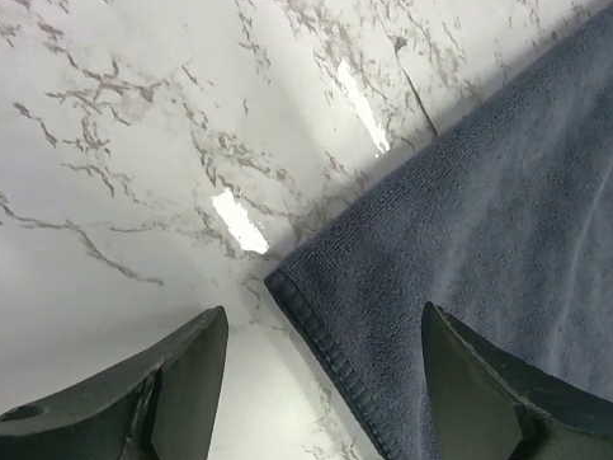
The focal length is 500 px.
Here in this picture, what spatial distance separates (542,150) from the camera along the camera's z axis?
0.672 ft

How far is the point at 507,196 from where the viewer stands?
198 millimetres

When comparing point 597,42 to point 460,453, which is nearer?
point 460,453

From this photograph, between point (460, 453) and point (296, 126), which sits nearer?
point (460, 453)

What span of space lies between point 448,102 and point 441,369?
0.362 ft

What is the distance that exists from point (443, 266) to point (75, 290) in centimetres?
12.3

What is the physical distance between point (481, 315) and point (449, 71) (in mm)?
97

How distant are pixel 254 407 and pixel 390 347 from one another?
52mm

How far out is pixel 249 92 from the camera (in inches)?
5.97

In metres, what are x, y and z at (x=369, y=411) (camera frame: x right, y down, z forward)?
(0.022, 0.064, 0.171)

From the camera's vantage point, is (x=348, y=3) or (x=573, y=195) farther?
(x=573, y=195)

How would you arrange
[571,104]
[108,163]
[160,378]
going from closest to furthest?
[160,378]
[108,163]
[571,104]

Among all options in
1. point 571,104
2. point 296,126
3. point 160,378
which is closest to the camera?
point 160,378

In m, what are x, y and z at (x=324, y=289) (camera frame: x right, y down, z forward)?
(0.006, 0.019, 0.161)

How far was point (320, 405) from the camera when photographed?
0.177m

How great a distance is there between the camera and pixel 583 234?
223 mm

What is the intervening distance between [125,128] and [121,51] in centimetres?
2.0

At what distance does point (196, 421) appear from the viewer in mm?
111

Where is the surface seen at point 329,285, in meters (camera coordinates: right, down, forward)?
(0.008, 0.018, 0.162)

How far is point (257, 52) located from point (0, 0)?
0.212 feet

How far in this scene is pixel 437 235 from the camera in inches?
7.03

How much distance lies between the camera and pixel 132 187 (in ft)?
0.456

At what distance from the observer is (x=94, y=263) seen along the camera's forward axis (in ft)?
0.447
